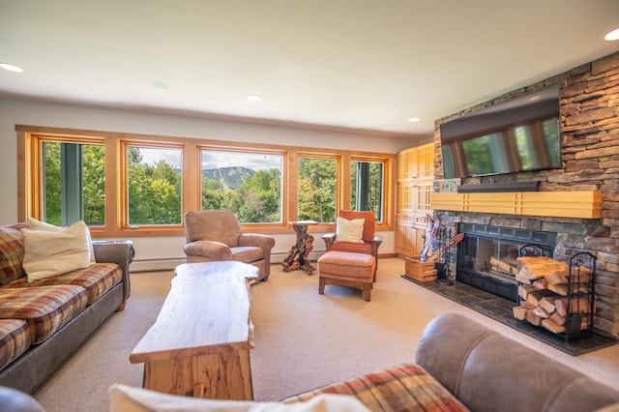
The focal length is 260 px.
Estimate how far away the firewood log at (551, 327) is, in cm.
217.8
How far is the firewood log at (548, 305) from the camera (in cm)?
221.3
